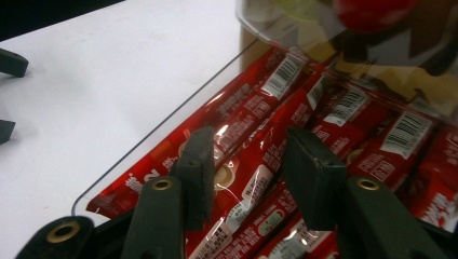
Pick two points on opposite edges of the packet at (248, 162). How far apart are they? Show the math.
Actual span ≈ 1.8 cm
Endpoints: (235, 154), (273, 177)
Apparent span = √((273 - 235)² + (177 - 154)²) = 44 px
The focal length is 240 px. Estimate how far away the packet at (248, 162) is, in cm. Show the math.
Depth = focal length × actual span / apparent span = 240 × 1.8 / 44 = 9.8 cm
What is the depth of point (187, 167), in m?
0.068
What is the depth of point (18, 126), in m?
0.211
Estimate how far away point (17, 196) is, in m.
0.168
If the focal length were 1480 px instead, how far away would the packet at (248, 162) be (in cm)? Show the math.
Depth = focal length × actual span / apparent span = 1480 × 1.8 / 44 = 60.5 cm
